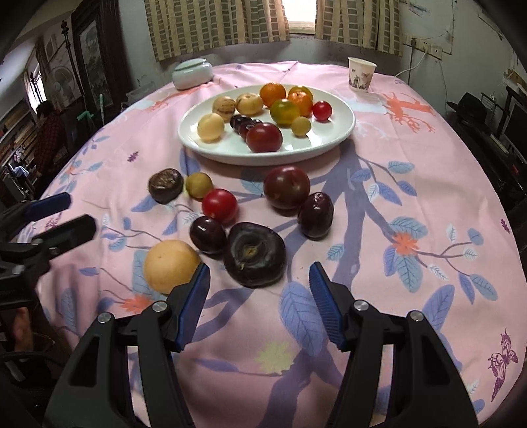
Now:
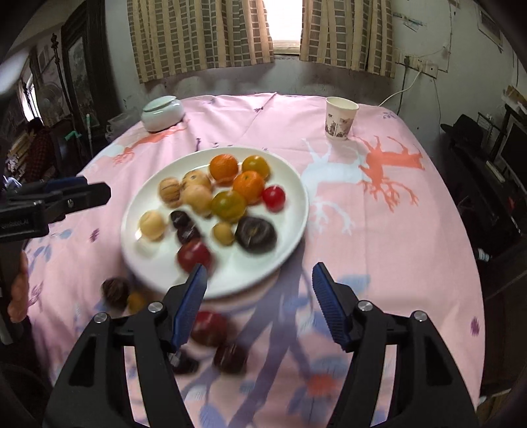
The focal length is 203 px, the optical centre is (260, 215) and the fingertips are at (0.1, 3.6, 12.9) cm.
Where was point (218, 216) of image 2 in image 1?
[274, 118]
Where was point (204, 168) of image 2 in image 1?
[254, 93]
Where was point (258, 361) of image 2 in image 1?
[340, 225]
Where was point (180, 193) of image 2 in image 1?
[235, 107]
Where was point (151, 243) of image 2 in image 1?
[208, 143]
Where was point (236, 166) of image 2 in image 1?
[284, 92]
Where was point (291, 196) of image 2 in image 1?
[336, 112]
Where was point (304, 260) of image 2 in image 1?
[356, 151]
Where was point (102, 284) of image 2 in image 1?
[149, 179]
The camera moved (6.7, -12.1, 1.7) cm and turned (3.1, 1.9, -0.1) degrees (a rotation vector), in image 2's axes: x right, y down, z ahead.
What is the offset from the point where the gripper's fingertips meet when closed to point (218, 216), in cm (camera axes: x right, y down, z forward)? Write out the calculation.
Same point in image 1: (274, 118)
Lens distortion: too large to triangulate
Depth by eye ≈ 24.5 cm
Right of the camera = (x - centre x) × depth / focal length = (218 - 260) × 24.5 / 203 = -5.1 cm
Down from the camera = (y - centre y) × depth / focal length = (216 - 215) × 24.5 / 203 = 0.1 cm
Offset = (right, down, depth) - fingertips = (-5.1, 0.1, 24.5) - (0.1, 3.6, 12.9) = (-5.2, -3.5, 11.6) cm
Is that point where the fingertips would close? no
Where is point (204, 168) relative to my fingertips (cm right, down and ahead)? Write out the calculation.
Same point in image 1: (254, 93)
Lens distortion: too large to triangulate
Depth by eye ≈ 32.9 cm
Right of the camera ≈ -9.6 cm
Down from the camera ≈ -8.0 cm
Offset = (right, down, depth) - fingertips = (-9.6, -8.0, 32.9) - (0.1, 3.6, 12.9) = (-9.7, -11.6, 20.0) cm
Is that point where the fingertips would close? no
